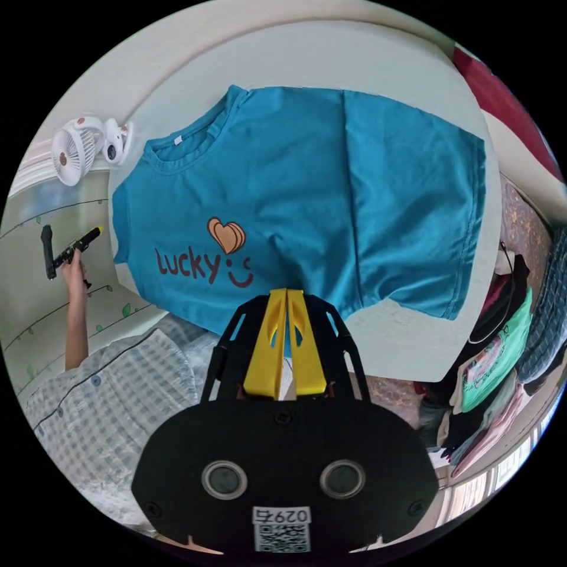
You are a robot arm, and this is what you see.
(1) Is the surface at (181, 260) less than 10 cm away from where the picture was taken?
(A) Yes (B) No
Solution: B
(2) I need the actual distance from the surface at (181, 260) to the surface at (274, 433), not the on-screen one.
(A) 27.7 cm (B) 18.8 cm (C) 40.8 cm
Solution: A
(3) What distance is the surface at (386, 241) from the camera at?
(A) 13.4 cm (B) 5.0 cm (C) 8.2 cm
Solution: A
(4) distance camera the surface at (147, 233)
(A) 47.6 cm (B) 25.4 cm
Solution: B
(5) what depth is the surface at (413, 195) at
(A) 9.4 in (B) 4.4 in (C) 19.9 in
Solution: B
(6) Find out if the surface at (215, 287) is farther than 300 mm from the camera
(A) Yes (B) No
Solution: B
